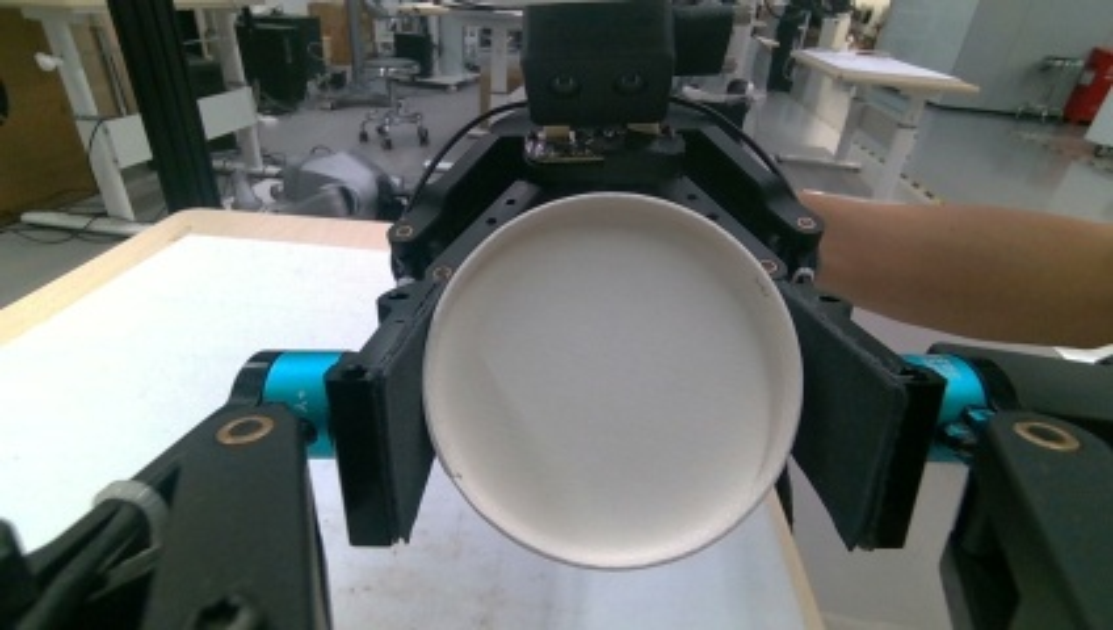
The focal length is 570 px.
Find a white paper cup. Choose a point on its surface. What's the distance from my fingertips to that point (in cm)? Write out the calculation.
Where the fingertips would meet: pixel (605, 352), depth ≈ 11.4 cm
White paper cup: pixel (612, 350), depth ≈ 8.9 cm
Ahead = object depth − fingertip depth = 8.9 − 11.4 = -2.5 cm
Right of the fingertips ≈ -0.1 cm
Down from the fingertips ≈ -0.2 cm
Total distance = √(ahead² + right² + down²) = √((-2.5)² + (-0.1)² + (-0.2)²) = 2.5 cm
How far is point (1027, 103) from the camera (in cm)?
468.6
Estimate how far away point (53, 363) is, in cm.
37.5
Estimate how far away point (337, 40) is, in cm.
409.2
